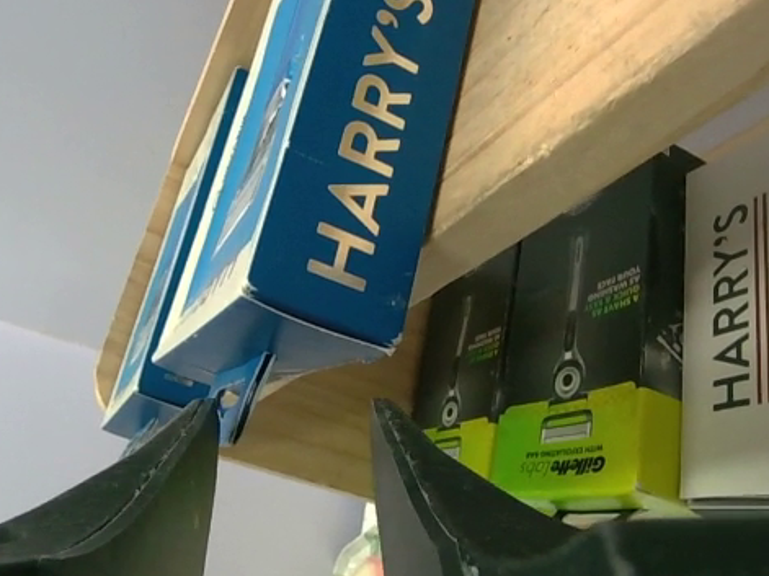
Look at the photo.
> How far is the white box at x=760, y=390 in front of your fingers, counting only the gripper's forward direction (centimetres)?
That'd be 5.7 cm.
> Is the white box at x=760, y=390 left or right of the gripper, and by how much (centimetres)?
Roughly 17.6 cm to the right.
